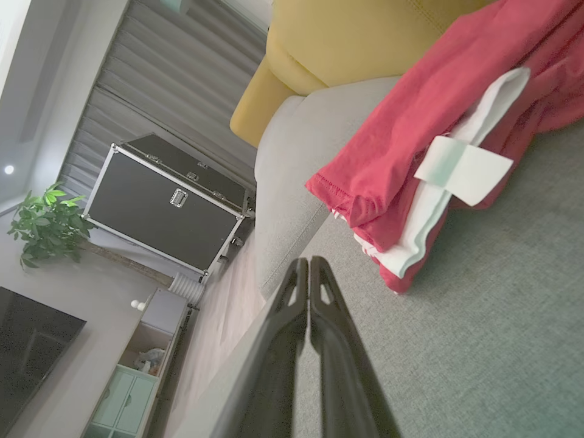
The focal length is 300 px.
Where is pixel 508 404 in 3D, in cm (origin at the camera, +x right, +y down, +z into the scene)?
(9.3, 8.0, 11.6)

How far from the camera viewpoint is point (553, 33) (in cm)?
15.6

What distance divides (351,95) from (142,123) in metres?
3.229

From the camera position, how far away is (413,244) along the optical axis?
17.3cm

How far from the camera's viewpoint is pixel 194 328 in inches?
109.57

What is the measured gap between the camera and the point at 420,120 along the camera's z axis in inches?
7.50

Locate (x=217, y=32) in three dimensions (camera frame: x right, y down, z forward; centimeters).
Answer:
(-73.5, -184.7, 313.8)

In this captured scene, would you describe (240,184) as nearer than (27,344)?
No

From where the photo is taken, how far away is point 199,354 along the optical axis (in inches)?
85.14

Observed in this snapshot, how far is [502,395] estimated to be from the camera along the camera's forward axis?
12.0 cm

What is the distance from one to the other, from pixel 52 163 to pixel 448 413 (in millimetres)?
4291

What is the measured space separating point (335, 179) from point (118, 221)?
2.783 meters

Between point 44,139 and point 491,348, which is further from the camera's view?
point 44,139

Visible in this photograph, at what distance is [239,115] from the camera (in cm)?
265.7

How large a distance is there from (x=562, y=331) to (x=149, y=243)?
290.9 cm

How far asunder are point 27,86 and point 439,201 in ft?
12.396

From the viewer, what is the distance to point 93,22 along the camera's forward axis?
3.006 m

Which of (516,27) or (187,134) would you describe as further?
(187,134)

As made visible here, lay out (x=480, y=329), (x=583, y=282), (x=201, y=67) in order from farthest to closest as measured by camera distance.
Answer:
(x=201, y=67) > (x=480, y=329) > (x=583, y=282)

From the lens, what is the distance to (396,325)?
18.9cm

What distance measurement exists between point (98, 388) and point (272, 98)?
263.7 centimetres

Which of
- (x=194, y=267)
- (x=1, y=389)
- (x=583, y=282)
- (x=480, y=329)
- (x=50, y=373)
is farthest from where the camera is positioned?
(x=194, y=267)

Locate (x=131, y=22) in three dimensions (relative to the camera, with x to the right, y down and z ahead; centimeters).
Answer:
(-155.3, -190.0, 306.4)
